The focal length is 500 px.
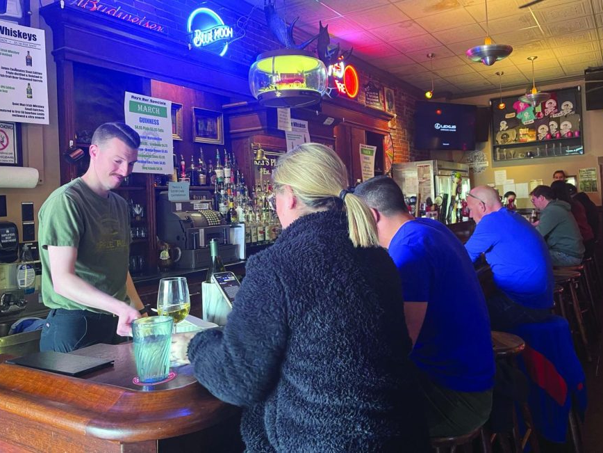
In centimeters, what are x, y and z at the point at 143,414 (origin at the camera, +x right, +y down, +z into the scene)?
(-33, 40, 107)

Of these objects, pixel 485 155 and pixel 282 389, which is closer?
pixel 282 389

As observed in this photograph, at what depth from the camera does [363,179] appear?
7294mm

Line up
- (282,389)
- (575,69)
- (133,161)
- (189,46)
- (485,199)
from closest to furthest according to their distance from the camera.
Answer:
1. (282,389)
2. (133,161)
3. (485,199)
4. (189,46)
5. (575,69)

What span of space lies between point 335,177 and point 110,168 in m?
1.17

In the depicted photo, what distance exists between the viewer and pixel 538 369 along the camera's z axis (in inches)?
113

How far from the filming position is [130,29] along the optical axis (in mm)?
3861

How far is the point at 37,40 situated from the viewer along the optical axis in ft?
11.1

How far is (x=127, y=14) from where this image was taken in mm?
4058

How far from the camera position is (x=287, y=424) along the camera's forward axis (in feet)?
3.71

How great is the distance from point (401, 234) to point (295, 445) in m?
1.13

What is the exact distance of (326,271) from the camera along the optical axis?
116 cm

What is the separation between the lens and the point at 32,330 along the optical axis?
2.74 meters

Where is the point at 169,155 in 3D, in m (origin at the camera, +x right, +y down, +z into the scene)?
(-1.15, -0.62, 4.42)

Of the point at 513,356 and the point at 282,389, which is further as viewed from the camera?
the point at 513,356

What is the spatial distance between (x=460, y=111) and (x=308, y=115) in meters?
4.88

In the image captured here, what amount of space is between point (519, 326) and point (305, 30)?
4.70 meters

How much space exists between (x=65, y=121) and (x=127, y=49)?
782 millimetres

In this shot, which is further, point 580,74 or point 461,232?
point 580,74

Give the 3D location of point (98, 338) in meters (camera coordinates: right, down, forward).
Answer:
(-0.83, 0.46, 2.06)

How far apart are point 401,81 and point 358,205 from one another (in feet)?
26.7

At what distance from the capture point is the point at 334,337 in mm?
1126

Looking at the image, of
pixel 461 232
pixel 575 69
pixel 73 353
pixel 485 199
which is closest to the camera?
pixel 73 353
